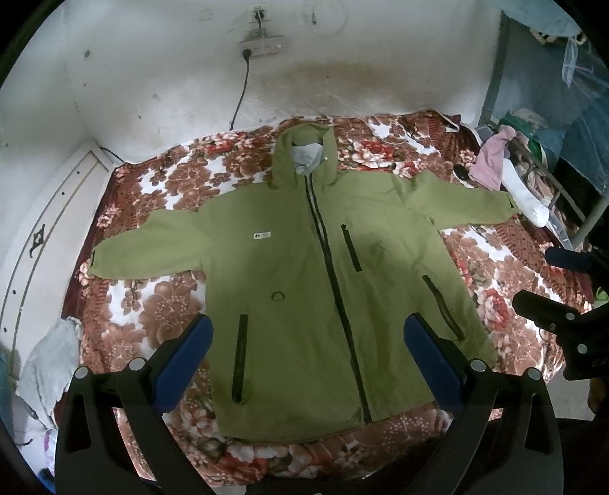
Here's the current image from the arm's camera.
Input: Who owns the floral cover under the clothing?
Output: The photo can't show who owns the floral cover, so I can't tell.
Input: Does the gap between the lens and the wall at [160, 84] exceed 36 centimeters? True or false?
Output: true
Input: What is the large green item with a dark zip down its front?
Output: It is a jacket.
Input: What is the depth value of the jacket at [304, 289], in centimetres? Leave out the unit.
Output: 54.7
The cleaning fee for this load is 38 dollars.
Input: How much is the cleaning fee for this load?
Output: 38 dollars
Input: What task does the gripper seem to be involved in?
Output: It seems to be handling clothing that is laid out flat, perhaps to fold it.
